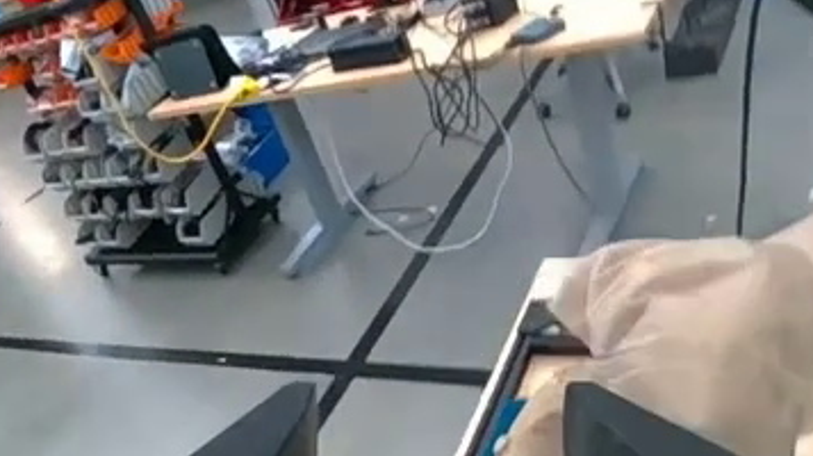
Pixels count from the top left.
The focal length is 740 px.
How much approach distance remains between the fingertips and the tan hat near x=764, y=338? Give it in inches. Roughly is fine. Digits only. 9
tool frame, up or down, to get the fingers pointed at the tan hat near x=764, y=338 down
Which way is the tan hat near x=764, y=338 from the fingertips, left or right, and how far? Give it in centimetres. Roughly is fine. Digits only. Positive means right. 17
